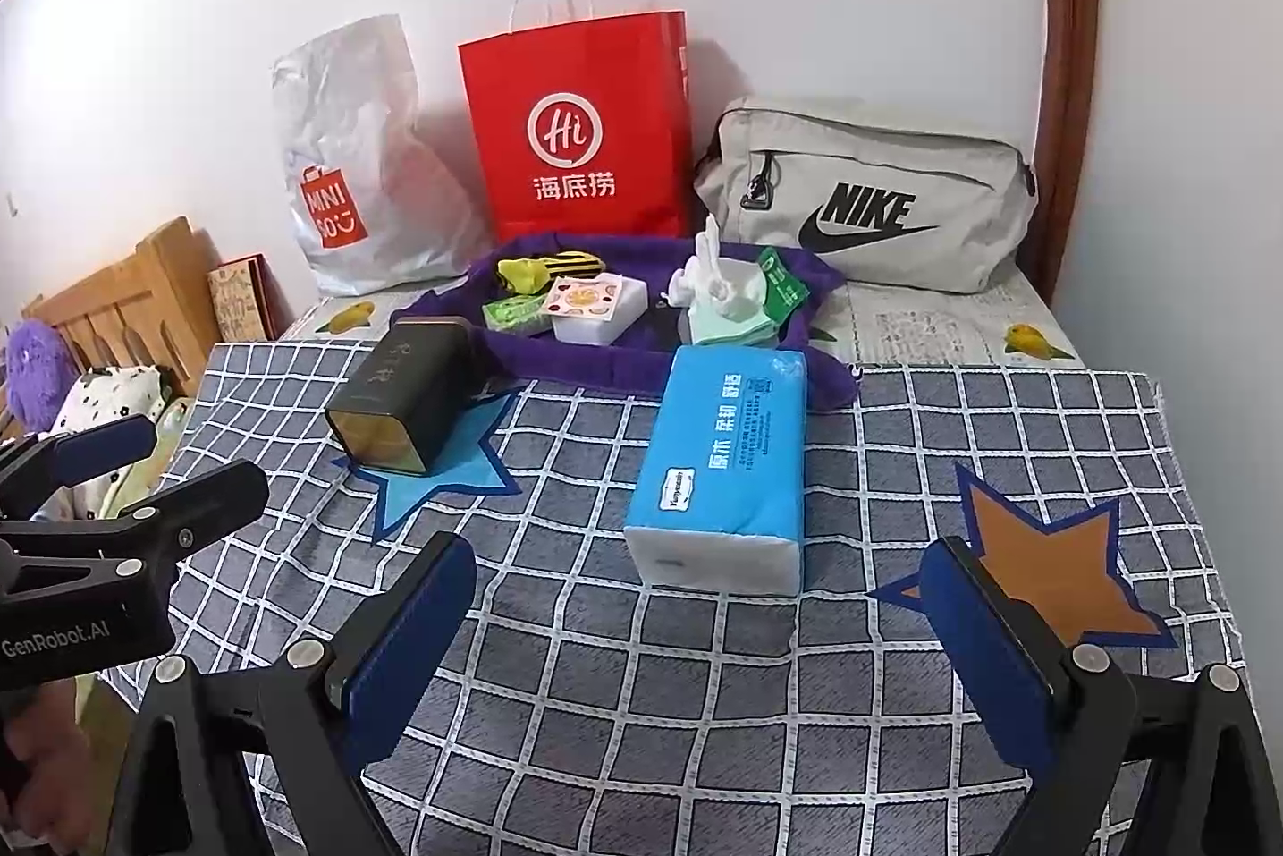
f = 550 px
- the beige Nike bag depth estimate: 50.4 centimetres
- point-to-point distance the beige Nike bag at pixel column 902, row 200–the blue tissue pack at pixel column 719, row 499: 38.7 centimetres
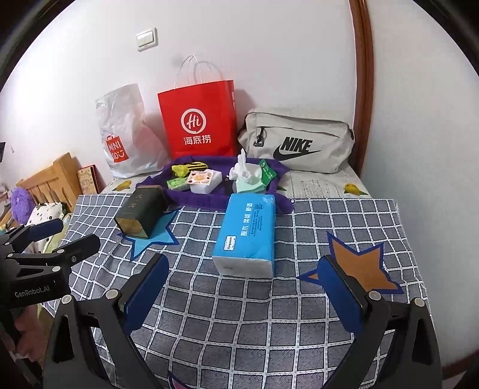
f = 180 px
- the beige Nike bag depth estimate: 49.9 centimetres
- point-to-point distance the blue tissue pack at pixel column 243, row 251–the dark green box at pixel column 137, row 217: 23.0 centimetres
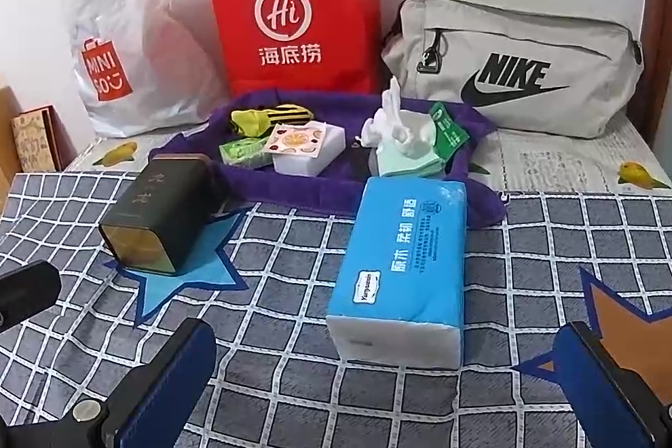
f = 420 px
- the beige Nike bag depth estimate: 50.2 centimetres
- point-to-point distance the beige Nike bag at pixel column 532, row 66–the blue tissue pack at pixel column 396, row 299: 38.6 centimetres
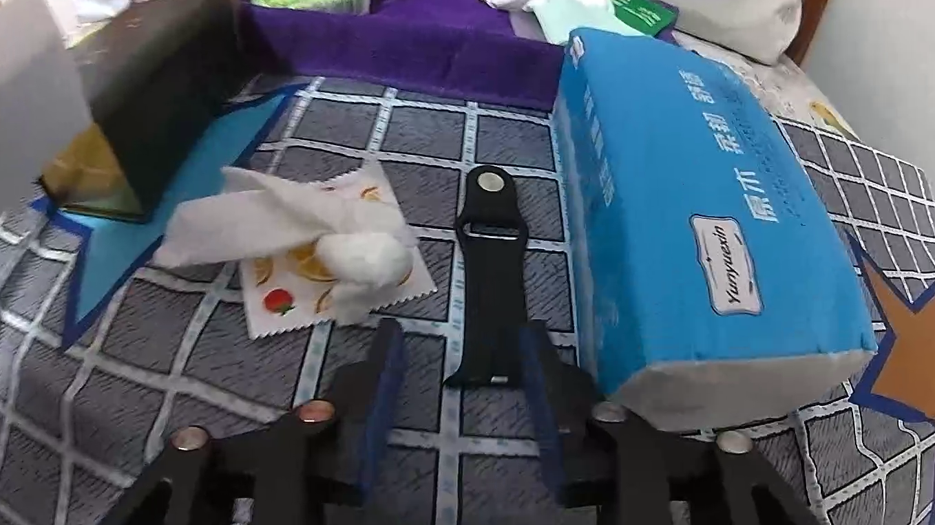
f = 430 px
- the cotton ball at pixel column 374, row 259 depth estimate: 12.3 centimetres
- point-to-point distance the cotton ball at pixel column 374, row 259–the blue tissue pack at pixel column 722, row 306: 9.4 centimetres
